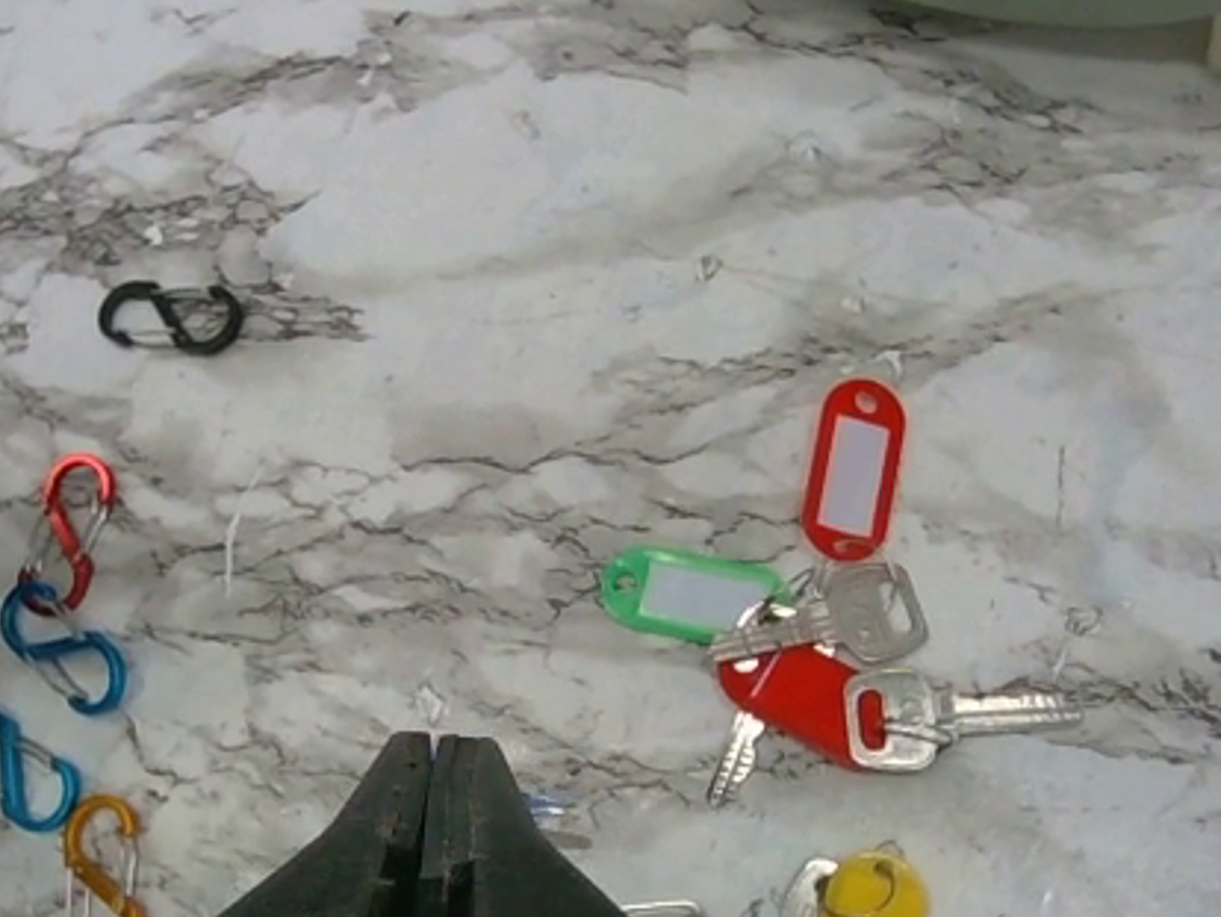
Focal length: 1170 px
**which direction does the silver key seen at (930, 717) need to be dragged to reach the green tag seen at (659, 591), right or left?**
Left

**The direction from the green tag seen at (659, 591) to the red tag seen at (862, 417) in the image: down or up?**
Up

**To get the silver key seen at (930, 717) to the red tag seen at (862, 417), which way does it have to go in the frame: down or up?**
Up

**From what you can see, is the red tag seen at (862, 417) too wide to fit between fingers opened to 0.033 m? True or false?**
False

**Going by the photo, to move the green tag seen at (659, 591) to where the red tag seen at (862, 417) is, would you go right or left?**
Right

